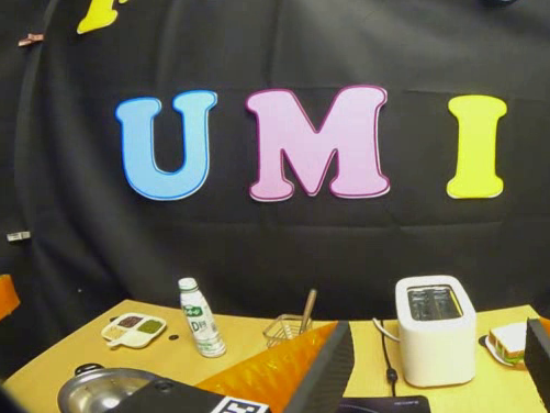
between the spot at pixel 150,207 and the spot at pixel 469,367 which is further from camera spot at pixel 150,207
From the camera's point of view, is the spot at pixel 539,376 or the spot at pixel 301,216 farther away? spot at pixel 301,216
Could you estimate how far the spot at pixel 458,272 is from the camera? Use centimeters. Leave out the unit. 91.8
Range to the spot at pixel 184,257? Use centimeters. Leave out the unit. 105.0
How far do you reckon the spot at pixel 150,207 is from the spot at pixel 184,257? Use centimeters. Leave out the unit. 19.1
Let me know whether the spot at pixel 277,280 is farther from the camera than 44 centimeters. Yes.
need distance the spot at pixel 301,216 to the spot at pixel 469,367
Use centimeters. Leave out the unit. 61.6
